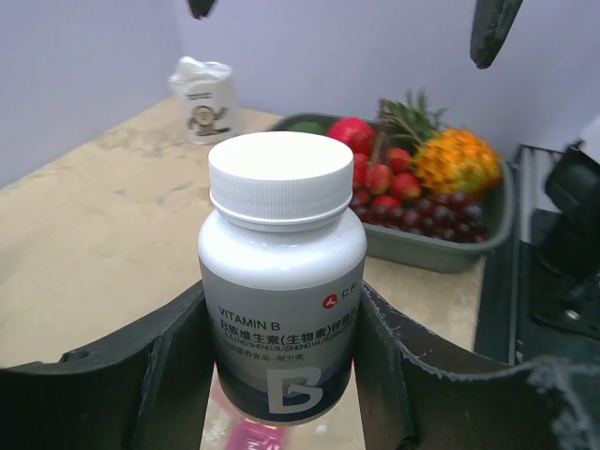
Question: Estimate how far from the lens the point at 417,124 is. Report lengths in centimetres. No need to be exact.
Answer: about 51 cm

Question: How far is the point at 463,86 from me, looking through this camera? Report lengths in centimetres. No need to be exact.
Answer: about 62 cm

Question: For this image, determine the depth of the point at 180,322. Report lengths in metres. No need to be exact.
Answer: about 0.10 m

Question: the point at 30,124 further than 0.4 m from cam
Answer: yes

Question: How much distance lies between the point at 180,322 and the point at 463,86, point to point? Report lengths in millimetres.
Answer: about 665 mm

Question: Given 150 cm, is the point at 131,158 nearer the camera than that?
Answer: yes

